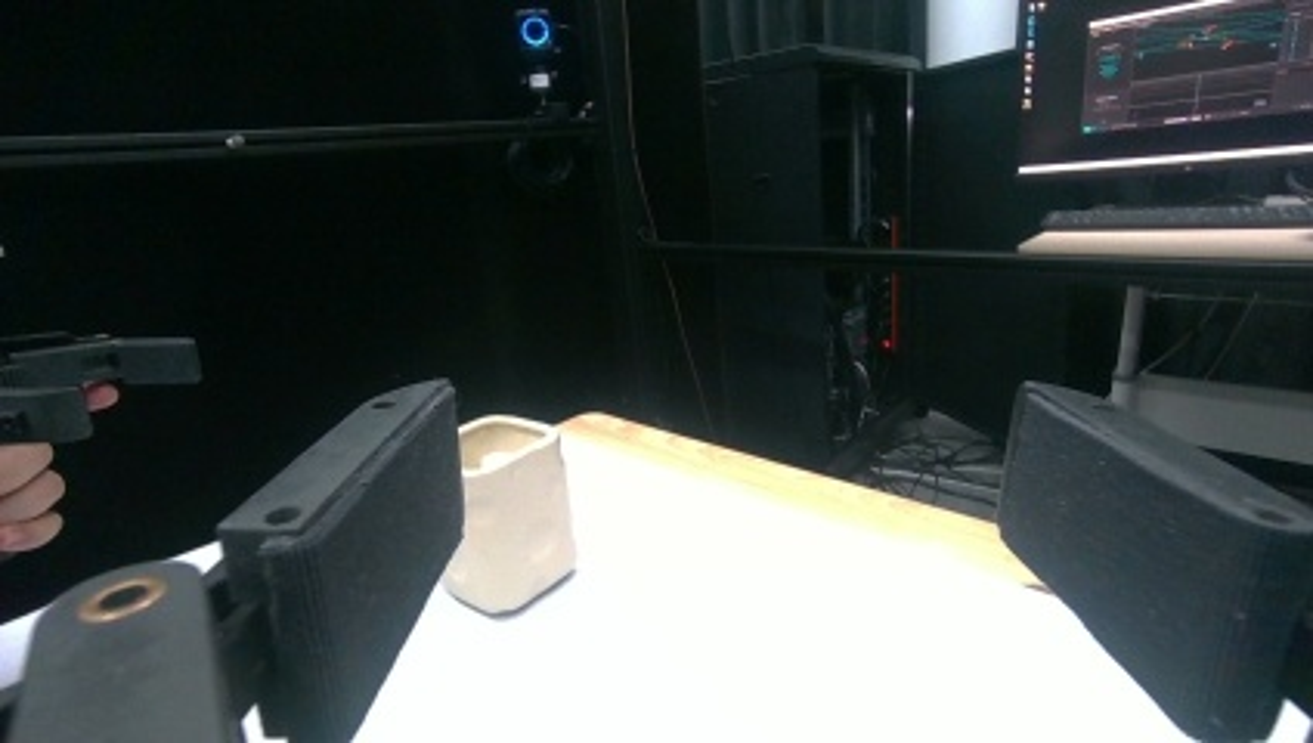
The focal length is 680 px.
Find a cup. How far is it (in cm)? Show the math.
Position in the image: (515, 515)
Endpoints: (504, 613), (525, 419)
Span in the image = sqrt((525 - 504)**2 + (613 - 419)**2) = 195 px
True span ~ 13.1 cm
Distance = focal length * true span / span in the image = 680 * 13.1 / 195 = 45.7 cm
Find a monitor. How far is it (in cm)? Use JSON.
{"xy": [1172, 78], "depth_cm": 132.0}
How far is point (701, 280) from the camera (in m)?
1.66
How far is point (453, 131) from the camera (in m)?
1.29
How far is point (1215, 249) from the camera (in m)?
1.03
